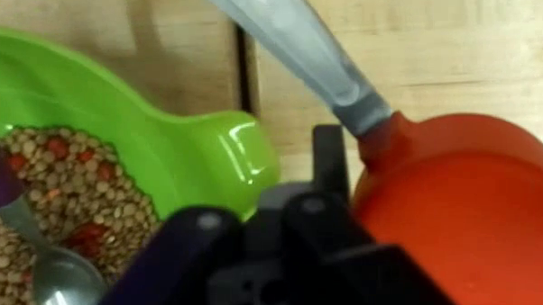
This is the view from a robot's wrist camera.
Give me the range from the camera to the point at (436, 170). Answer: about 14.0 cm
What distance is the point at (69, 133) from the camera at? Answer: about 30.7 cm
How far from the camera would you say the point at (407, 258) is? Answer: about 10.0 cm
Depth reading at the small orange pot at (483, 225)? Answer: about 13.7 cm
From where this photo was taken, how far away is the point at (520, 293)? Answer: about 13.5 cm
Where along the depth axis is the point at (446, 7), counting from the camera? Answer: about 29.5 cm
Please identify which of the point at (518, 27) and the point at (504, 207) is nearest the camera. Answer: the point at (504, 207)
